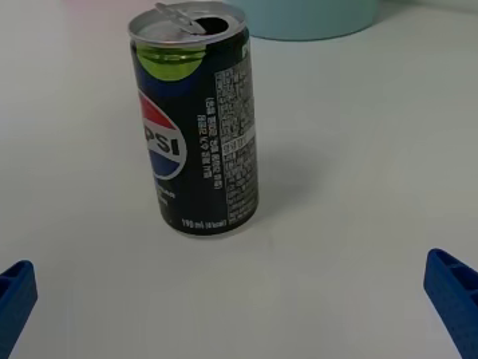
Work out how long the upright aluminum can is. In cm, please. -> 11.3
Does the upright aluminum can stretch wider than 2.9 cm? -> yes
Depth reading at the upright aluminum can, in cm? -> 22.5
